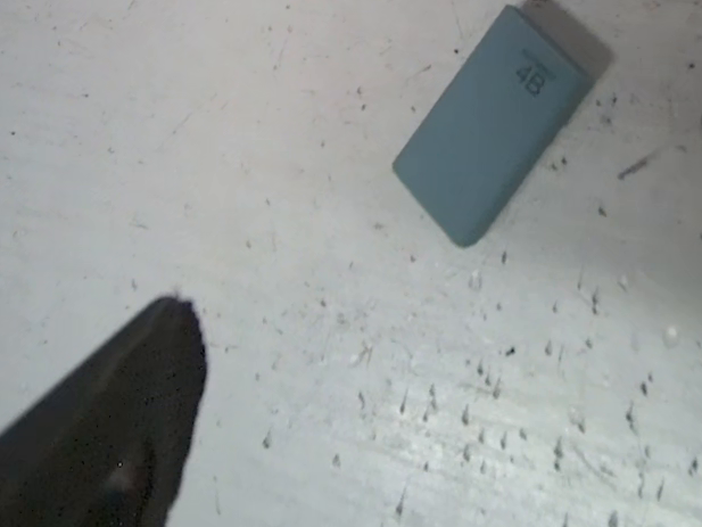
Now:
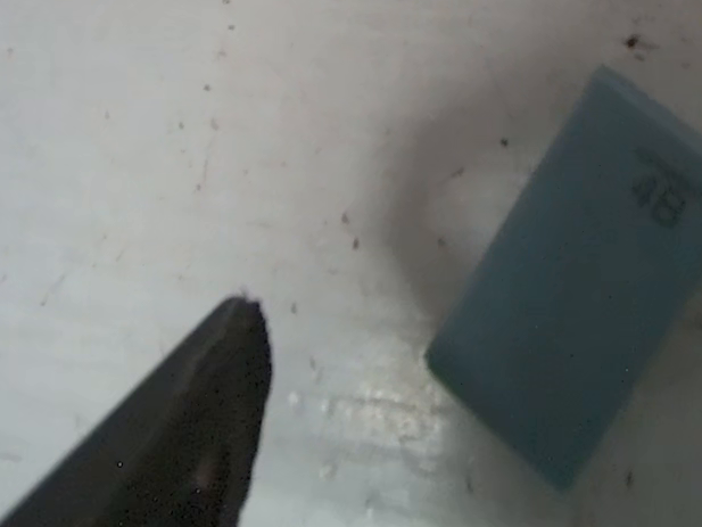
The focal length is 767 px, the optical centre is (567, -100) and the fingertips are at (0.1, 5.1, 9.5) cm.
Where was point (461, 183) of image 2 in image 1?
[428, 74]
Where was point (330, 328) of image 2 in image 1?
[342, 157]
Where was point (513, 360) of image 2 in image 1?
[441, 175]
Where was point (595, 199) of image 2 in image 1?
[496, 78]
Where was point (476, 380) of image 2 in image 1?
[419, 186]
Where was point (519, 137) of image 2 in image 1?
[464, 48]
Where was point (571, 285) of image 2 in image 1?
[477, 126]
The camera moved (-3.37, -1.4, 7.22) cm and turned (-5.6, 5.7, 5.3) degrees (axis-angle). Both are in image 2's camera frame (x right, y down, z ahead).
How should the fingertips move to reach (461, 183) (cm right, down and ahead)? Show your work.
Same point in image 1: (428, 74)
Lens distortion: small
Without the rotation = (428, 74) rotated by (5.6, -5.7, -5.3) degrees = (364, 15)
Shift in y = 15 - 183 = -168 px
Pixels from centre = 15 - (-100) = 115 px
Depth = (focal length * move down - pixels from centre * move ahead) / shift = (767 * (-1.4) - 115 * 7.22) / (-168) = (-1073.8 - 830.3) / (-168) = -1904.1 / (-168) = 11.3 cm
Right of the camera ~ -1.6 cm
Down from the camera ~ 3.9 cm
Offset = (right, down, depth) - fingertips = (-1.6, 3.9, 11.3) - (0.1, 5.1, 9.5) = (-1.7, -1.2, 1.8) cm
Between the fingers? no
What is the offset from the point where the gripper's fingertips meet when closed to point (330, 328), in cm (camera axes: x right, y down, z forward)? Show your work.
Same point in image 1: (342, 157)
Lens distortion: small
Without the rotation = (342, 157) rotated by (5.6, -5.7, -5.3) degrees = (286, 106)
Shift in y = 106 - 328 = -222 px
Pixels from centre = 106 - (-100) = 206 px
Depth = (focal length * move down - pixels from centre * move ahead) / shift = (767 * (-1.4) - 206 * 7.22) / (-222) = (-1073.8 - 1487.32) / (-222) = -2561.12 / (-222) = 11.5 cm
Right of the camera ~ -3.6 cm
Down from the camera ~ 6.0 cm
Offset = (right, down, depth) - fingertips = (-3.6, 6.0, 11.5) - (0.1, 5.1, 9.5) = (-3.7, 0.9, 2.0) cm
Between the fingers? maybe
